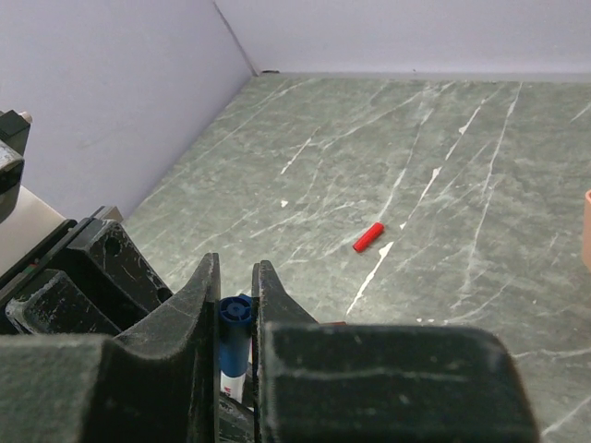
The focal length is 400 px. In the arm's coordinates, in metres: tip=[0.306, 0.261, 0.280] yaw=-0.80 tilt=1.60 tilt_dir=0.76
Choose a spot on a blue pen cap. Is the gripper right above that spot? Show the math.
Blue pen cap: pixel (235, 316)
Spot straight below the gripper: (411, 441)
Gap right in the image: about 0.000 m
Gap up in the image: about -0.021 m, after correcting for the viewing angle (in raw pixels, the point is above the landing spot)
Image right, in the arm's axes = (cos(yaw), sin(yaw)) = (cos(-0.80), sin(-0.80)) = (0.697, -0.717)
Image up, in the arm's axes = (-sin(yaw), cos(yaw)) = (0.717, 0.697)
Move = gap right * image right + gap up * image up = 0.000 * (0.697, -0.717) + (-0.021) * (0.717, 0.697) = (-0.015, -0.015) m
New position = tip + move = (0.306, 0.261) + (-0.015, -0.015) = (0.291, 0.246) m
Length of the move = sqrt((-0.015)^2 + (-0.015)^2) = 0.021 m
Lined up (within 0.02 m)? 0.021 >= 0.02, so no
